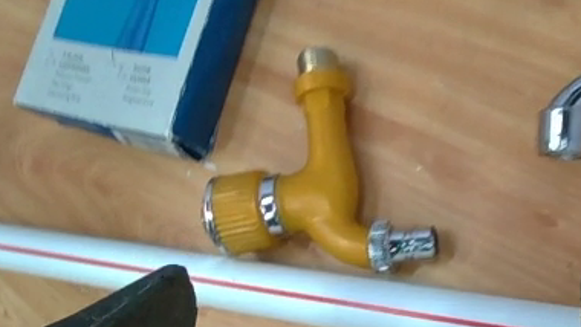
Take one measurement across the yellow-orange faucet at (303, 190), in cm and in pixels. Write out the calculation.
Actual span ≈ 7.3 cm
Opposite edges: (213, 241), (355, 162)
Apparent span = √((355 − 213)² + (241 − 162)²) = 162 px
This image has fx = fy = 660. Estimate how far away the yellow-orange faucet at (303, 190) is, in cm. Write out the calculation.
Depth = focal length × actual span / apparent span = 660 × 7.3 / 162 = 29.7 cm
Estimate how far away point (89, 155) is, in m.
0.376
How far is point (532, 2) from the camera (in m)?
0.302
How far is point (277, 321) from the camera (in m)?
0.313
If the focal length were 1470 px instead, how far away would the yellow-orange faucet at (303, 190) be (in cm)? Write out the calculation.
Depth = focal length × actual span / apparent span = 1470 × 7.3 / 162 = 66.2 cm
